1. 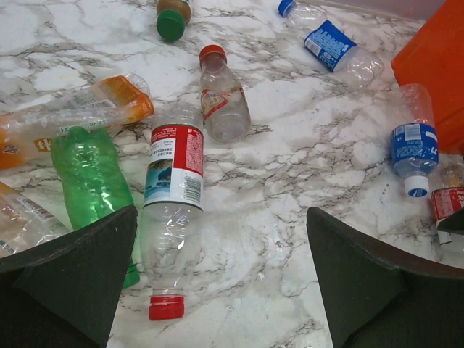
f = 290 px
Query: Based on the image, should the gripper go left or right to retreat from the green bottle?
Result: Right.
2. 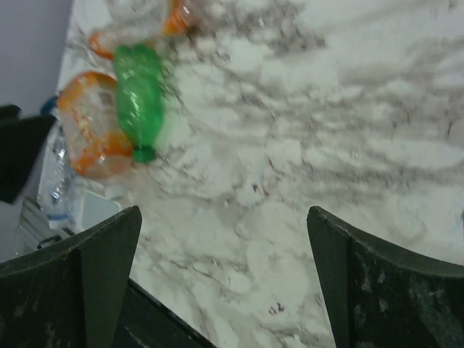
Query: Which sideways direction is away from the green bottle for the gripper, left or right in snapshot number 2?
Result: Right.
